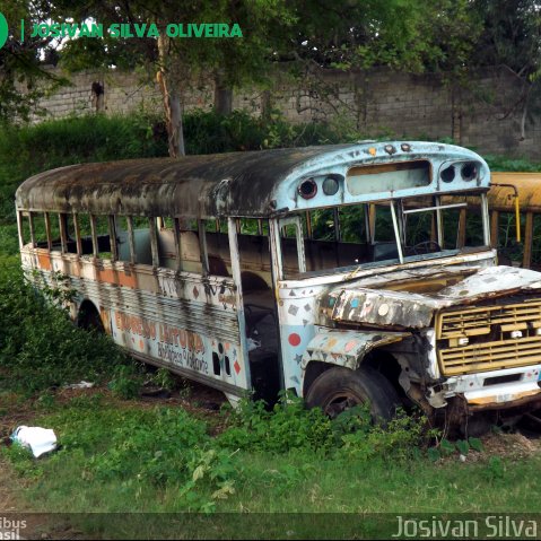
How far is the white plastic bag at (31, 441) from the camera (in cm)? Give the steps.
Edge pixels: (9, 438), (57, 438)
True size ≈ 40.1 cm
Apparent size = 57 − 9 = 48 px
Focal length ≈ 890 px
Distance = focal length × true size ÷ apparent size = 890 × 40.1 ÷ 48 = 743.5 cm
